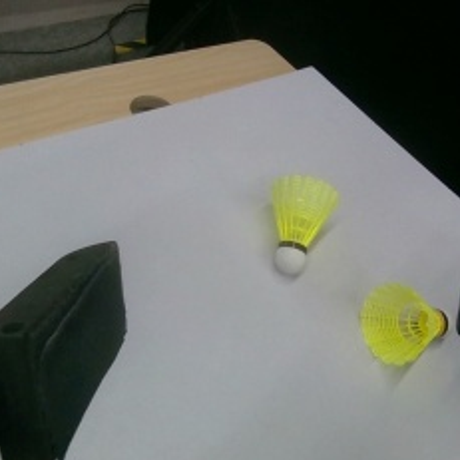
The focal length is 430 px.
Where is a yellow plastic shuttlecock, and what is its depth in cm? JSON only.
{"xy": [305, 198], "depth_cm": 37.3}
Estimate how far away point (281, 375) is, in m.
0.323
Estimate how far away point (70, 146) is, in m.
0.386
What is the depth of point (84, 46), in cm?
156.8
